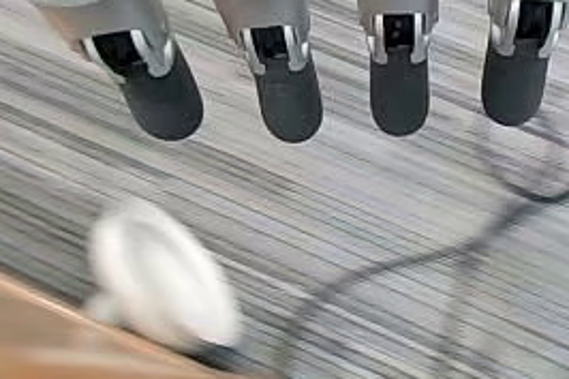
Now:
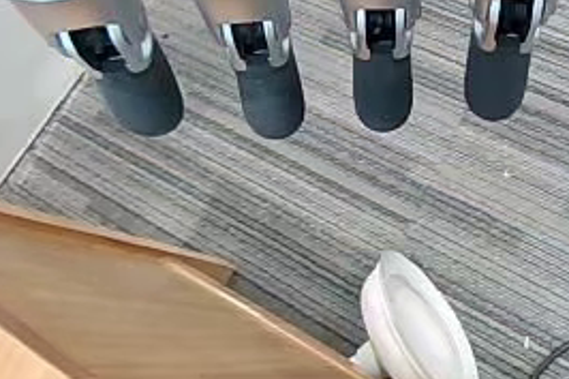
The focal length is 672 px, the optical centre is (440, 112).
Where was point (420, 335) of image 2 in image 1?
[164, 272]
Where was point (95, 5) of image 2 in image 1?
on the gripper
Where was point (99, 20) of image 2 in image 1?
on the gripper
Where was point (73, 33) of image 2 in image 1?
on the gripper
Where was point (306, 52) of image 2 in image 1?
out of view
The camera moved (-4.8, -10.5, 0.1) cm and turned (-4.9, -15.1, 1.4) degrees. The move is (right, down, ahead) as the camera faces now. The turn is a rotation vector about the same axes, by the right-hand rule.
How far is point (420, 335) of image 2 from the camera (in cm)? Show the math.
In image 1: (164, 272)
Lens distortion: small
Without the rotation = (164, 272) rotated by (4.9, 15.1, -1.4) degrees = (360, 208)
Shift in y = 208 - 335 = -127 px
Pixels from centre = 208 - 112 = 96 px
Depth = (focal length * move down - pixels from centre * move ahead) / shift = (672 * (-10.5) - 96 * 0.1) / (-127) = (-7056 - 9.6) / (-127) = -7065.6 / (-127) = 55.6 cm
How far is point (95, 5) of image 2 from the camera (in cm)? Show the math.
In image 1: it moves with the camera, so can't triangulate
Estimated depth ~ 11.1 cm
